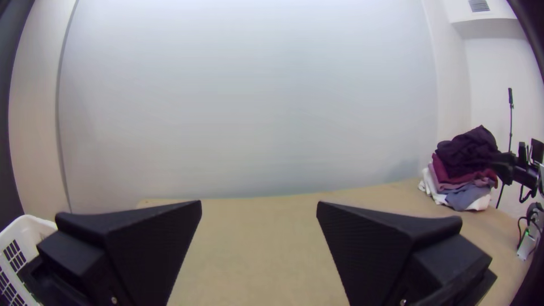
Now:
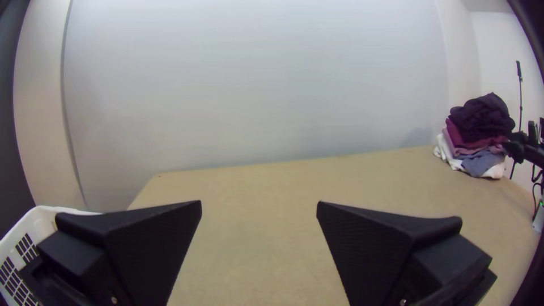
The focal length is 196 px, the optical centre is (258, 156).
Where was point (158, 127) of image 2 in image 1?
[148, 155]
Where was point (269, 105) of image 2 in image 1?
[256, 141]
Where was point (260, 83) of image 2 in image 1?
[249, 119]
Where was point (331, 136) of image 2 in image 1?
[315, 173]
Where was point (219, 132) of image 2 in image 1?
[206, 165]
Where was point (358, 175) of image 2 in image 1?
hidden
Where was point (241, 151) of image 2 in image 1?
[227, 184]
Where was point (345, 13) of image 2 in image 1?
[338, 50]
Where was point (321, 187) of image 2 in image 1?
[301, 226]
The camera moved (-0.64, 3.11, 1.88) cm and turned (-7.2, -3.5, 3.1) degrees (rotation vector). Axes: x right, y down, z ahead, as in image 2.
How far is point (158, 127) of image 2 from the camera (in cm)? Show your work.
Match in image 1: (148, 155)
Lens distortion: too large to triangulate
Depth ≈ 51.9 cm
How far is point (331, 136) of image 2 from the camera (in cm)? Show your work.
Match in image 1: (315, 173)
Lens distortion: small
Corrected for the turn = (315, 173) rotated by (7.2, 3.5, -3.1) degrees = (328, 145)
Parallax in y = 145 − 136 = 9 px, too small to triangulate
Depth ≈ 61.3 cm
